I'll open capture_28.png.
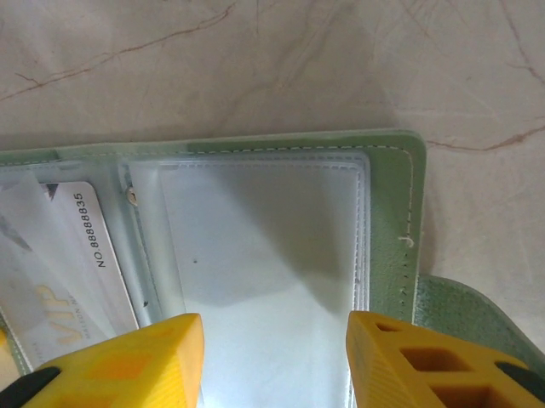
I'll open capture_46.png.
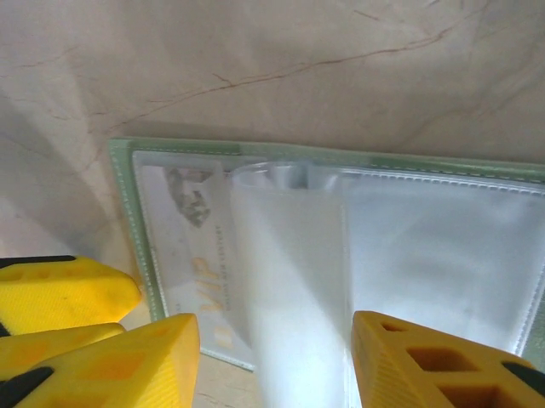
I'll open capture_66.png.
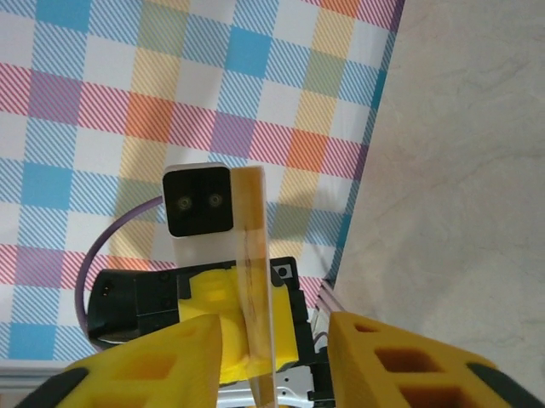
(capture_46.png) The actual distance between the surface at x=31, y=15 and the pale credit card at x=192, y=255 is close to 4.6 inches.
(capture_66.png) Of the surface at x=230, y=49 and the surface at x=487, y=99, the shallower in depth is the surface at x=487, y=99.
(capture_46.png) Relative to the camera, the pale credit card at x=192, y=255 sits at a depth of 5.3 inches.
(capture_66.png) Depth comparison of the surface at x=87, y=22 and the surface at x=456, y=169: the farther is the surface at x=87, y=22.
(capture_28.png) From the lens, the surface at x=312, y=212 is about 3.4 inches away.
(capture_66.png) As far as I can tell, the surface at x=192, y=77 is 27.2 inches from the camera.
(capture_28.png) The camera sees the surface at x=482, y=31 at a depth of 2.8 inches.
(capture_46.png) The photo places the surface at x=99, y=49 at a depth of 5.0 inches.
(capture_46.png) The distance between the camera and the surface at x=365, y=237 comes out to 3.9 inches.
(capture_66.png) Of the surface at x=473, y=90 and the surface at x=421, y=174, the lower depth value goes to the surface at x=473, y=90.
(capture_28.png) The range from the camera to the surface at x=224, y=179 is 3.4 inches.
